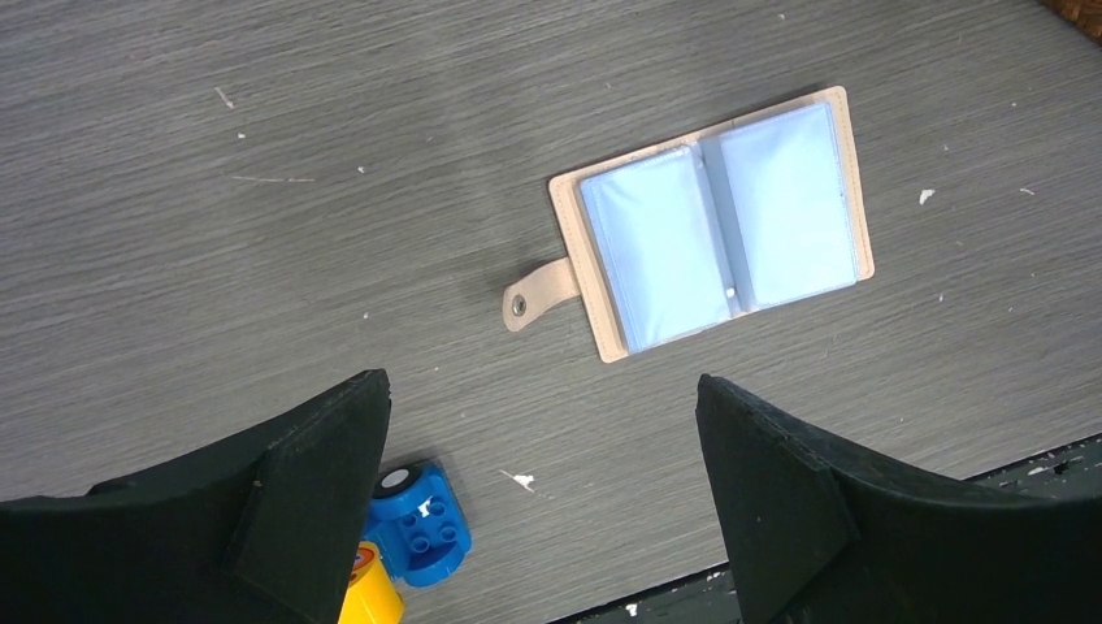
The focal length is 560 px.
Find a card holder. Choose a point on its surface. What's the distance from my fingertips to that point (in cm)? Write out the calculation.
Where the fingertips would meet: at (538, 382), depth ≈ 14.9 cm
Card holder: at (714, 226), depth ≈ 29.4 cm
Ahead = object depth − fingertip depth = 29.4 − 14.9 = 14.5 cm
Right of the fingertips ≈ 8.9 cm
Down from the fingertips ≈ -6.4 cm
Straight-line distance = √(ahead² + right² + down²) = √(14.5² + 8.9² + (-6.4)²) = 18.2 cm
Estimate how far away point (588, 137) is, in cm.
28.4
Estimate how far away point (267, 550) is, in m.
0.086
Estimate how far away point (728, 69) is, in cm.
28.6
